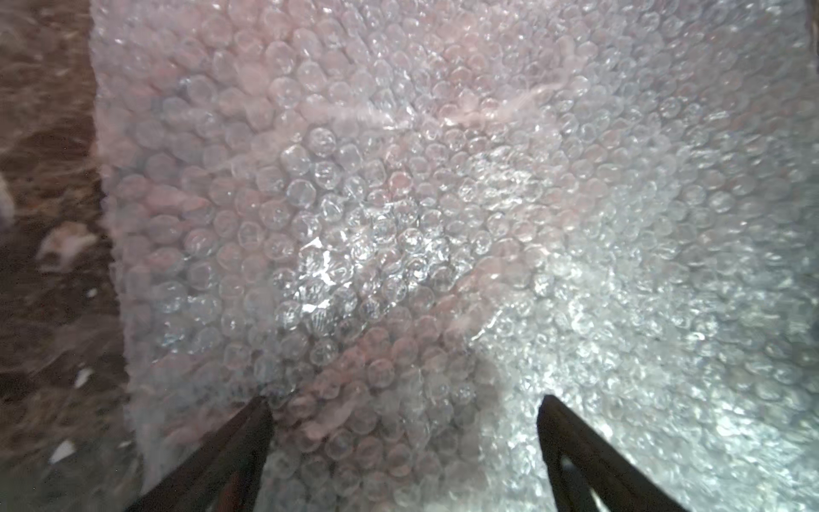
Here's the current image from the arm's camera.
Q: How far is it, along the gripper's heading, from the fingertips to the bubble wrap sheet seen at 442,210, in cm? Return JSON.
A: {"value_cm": 4.9}
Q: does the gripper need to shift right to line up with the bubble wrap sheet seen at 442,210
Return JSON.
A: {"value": true}
